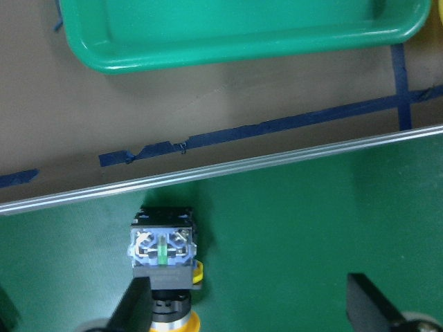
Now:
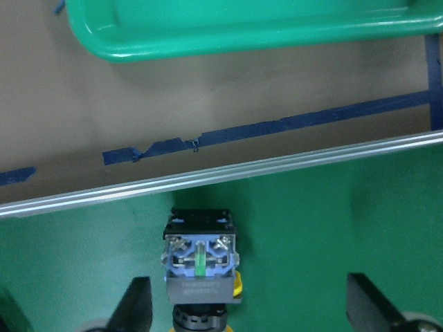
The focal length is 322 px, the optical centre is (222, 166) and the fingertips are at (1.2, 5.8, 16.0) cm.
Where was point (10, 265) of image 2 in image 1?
[0, 259]
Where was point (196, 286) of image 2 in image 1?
[159, 273]
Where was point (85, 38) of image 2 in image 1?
[81, 53]
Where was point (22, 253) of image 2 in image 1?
[10, 248]
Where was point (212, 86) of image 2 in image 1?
[198, 93]
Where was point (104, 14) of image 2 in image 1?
[99, 31]
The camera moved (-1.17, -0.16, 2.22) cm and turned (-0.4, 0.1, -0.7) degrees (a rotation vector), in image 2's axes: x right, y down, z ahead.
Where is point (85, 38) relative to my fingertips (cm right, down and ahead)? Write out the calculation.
Match in image 1: (81, 53)
Lens distortion: small
Corrected for the turn = (81, 53) rotated by (0.4, -0.1, 0.7) degrees = (81, 49)
Parallax in y = 49 - 38 = 11 px
Pixels from centre = 49 - 166 = -117 px
Depth = (focal length * move down - pixels from centre * move ahead) / parallax = (322 * (-0.16) - (-117) * 2.22) / 11 = (-51.52 - (-259.74)) / 11 = 208.22 / 11 = 18.9 cm
Right of the camera = (x - centre x) * depth / focal length = (85 - 222) * 18.9 / 322 = -8.0 cm
Down from the camera = (y - centre y) * depth / focal length = (38 - 166) * 18.9 / 322 = -7.5 cm
From the fingertips = (right, down, depth) - fingertips = (-8.0, -7.5, 18.9) - (1.2, 5.8, 16.0) = (-9.2, -13.3, 2.9) cm
Between the fingers? no
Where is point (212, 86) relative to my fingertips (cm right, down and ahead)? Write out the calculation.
Match in image 1: (198, 93)
Lens distortion: small
Corrected for the turn = (198, 93) rotated by (0.4, -0.1, 0.7) degrees = (198, 90)
Parallax in x = 198 - 212 = -14 px
Pixels from centre = 198 - 222 = -24 px
Depth = (focal length * move right - pixels from centre * move ahead) / parallax = (322 * (-1.17) - (-24) * 2.22) / (-14) = (-376.74 - (-53.28)) / (-14) = -323.46 / (-14) = 23.1 cm
Right of the camera = (x - centre x) * depth / focal length = (212 - 222) * 23.1 / 322 = -0.7 cm
Down from the camera = (y - centre y) * depth / focal length = (86 - 166) * 23.1 / 322 = -5.7 cm
From the fingertips = (right, down, depth) - fingertips = (-0.7, -5.7, 23.1) - (1.2, 5.8, 16.0) = (-1.9, -11.5, 7.1) cm
Between the fingers? no
